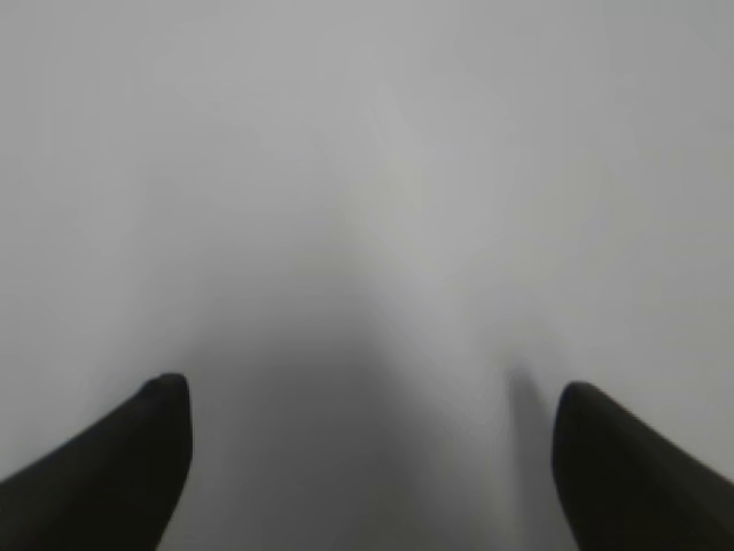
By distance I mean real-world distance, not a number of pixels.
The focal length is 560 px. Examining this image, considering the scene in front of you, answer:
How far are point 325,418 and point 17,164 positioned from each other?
0.158 m

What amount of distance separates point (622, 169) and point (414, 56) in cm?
9.1

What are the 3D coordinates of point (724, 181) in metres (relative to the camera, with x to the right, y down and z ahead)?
(0.113, -0.024, 0.180)

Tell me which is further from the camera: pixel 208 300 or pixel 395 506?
pixel 208 300

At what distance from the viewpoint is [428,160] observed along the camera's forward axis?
0.197 meters

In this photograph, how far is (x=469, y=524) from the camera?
0.455 ft

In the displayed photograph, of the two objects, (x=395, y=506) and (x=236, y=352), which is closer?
(x=395, y=506)

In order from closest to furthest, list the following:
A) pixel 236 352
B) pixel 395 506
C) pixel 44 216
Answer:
pixel 395 506, pixel 236 352, pixel 44 216

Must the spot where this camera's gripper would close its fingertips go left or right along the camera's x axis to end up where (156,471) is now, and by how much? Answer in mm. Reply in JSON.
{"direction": "left", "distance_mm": 40}

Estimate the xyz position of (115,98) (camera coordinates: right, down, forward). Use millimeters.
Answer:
(-102, -64, 231)

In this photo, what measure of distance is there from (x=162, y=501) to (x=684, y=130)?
19.0 cm

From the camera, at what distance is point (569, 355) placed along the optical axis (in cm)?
15.6

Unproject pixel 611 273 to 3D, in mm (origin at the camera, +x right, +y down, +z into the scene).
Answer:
(72, 5, 167)

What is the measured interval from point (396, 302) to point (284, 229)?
47 millimetres

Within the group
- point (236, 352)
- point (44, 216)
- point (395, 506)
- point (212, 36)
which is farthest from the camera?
point (212, 36)

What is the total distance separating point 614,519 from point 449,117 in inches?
5.75

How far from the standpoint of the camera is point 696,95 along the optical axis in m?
0.199

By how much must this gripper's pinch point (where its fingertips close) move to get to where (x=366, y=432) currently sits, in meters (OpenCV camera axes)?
(-0.002, 0.015, 0.032)

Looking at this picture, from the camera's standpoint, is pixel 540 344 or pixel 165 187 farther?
pixel 165 187

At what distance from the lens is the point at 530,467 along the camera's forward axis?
0.143 meters

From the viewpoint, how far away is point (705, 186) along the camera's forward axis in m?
0.179

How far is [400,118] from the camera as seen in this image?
208 millimetres

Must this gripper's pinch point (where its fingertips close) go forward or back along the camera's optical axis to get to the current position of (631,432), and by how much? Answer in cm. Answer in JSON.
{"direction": "back", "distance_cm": 2.4}

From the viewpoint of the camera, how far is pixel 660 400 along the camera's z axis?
0.486 feet

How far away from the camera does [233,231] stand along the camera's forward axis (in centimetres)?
19.0

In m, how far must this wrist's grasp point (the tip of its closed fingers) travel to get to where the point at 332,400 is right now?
0.040
